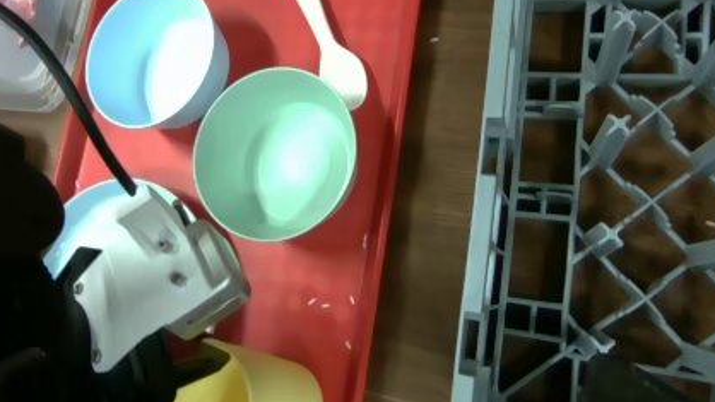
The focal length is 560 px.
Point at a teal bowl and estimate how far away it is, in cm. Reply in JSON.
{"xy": [274, 149], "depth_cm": 42.3}
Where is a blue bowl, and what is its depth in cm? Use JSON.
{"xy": [154, 57], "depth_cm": 47.6}
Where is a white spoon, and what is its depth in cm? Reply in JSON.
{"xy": [342, 69], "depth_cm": 41.0}
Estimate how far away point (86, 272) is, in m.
0.257
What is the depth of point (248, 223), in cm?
40.3
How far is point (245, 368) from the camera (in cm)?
29.8
